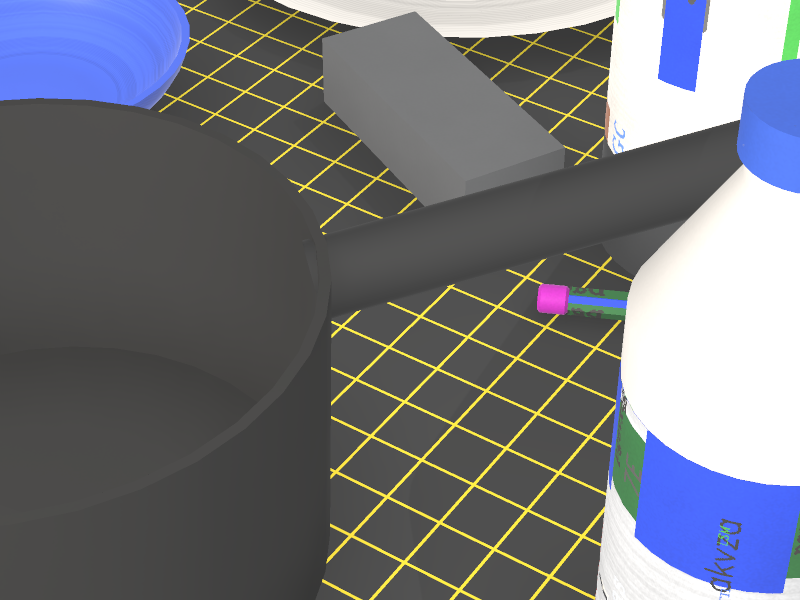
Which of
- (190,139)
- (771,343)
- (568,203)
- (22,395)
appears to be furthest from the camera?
(22,395)

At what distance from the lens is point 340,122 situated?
0.688 meters

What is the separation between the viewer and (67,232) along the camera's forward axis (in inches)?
21.86

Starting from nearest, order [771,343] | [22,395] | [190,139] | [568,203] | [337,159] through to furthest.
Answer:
[771,343], [568,203], [190,139], [22,395], [337,159]

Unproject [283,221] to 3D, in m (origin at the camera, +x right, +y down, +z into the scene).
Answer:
(-0.032, -0.022, 0.503)

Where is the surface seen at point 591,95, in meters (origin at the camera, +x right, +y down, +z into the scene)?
(0.074, -0.079, 0.702)

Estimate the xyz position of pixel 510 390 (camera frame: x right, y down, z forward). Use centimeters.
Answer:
(3.5, 2.8, 57.4)

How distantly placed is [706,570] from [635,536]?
20 mm

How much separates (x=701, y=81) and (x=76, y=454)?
22.0 centimetres

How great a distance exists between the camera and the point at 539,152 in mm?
625

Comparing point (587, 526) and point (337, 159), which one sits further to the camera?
point (337, 159)

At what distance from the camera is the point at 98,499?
1.332ft

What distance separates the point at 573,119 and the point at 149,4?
17.0 centimetres

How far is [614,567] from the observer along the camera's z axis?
17.23 inches

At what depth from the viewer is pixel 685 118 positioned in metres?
0.568

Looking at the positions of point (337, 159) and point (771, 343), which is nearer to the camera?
point (771, 343)

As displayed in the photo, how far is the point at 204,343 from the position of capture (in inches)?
22.31

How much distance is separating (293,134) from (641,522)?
0.303 meters

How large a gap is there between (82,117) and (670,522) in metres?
0.220

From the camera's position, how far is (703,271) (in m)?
0.380

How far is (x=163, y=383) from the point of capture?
1.870ft

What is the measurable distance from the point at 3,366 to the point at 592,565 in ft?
0.645

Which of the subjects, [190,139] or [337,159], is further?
[337,159]
